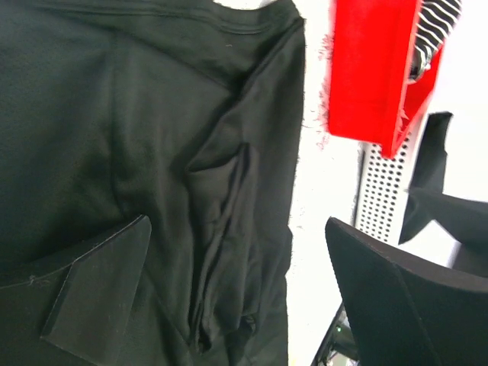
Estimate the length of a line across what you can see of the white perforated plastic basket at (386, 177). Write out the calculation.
Physical size ≈ 8.1 cm
Edge pixels: (362, 169), (410, 180)
Apparent size = √((410 - 362)² + (180 - 169)²) = 49 px
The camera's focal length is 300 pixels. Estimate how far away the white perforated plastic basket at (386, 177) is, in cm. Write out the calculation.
Distance = focal length × physical size / apparent size = 300 × 8.1 / 49 = 49.6 cm
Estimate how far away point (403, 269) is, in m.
0.080
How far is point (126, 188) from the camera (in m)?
0.137
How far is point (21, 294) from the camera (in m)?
0.063
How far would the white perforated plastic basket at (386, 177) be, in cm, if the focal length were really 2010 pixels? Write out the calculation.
Distance = focal length × physical size / apparent size = 2010 × 8.1 / 49 = 332.3 cm
